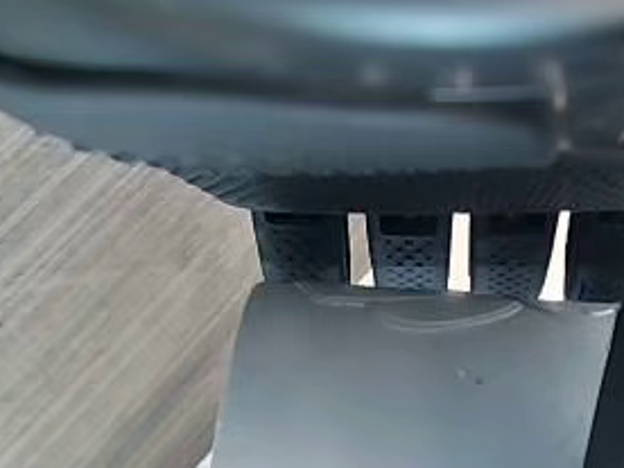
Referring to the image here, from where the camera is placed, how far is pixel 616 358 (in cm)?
5.9

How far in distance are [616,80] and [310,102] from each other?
2.4cm

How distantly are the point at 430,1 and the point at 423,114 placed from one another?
0.011 meters

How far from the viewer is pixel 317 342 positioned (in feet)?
0.282

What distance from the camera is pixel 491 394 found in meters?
0.079

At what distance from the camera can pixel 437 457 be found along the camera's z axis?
76 mm

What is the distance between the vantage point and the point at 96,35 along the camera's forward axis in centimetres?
5.8

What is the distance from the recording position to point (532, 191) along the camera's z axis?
8.0cm

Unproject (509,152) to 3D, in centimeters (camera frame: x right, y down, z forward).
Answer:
(1.8, -0.7, 6.1)

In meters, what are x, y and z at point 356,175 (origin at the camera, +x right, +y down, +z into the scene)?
(0.006, -0.007, 0.083)

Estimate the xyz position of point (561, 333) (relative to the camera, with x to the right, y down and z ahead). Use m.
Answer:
(0.033, 0.012, 0.084)

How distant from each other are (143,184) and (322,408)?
1063 millimetres

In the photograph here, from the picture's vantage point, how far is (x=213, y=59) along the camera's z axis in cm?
5.7

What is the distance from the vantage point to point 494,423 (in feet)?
0.252

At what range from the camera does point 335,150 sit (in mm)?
66

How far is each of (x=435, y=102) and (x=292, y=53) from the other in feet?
0.037
